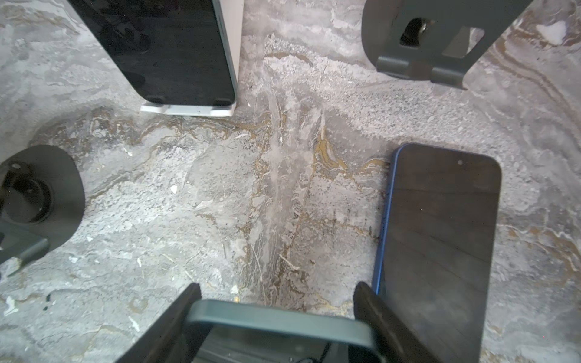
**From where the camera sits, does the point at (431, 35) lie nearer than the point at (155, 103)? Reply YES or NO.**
YES

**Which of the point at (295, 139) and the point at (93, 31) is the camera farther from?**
The point at (295, 139).

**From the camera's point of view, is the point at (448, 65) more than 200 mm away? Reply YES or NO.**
NO

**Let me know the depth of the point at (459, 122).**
Estimated at 154 mm.

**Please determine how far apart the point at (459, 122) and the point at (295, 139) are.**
Close to 125 mm.

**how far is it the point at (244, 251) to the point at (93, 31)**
Just about 151 mm.

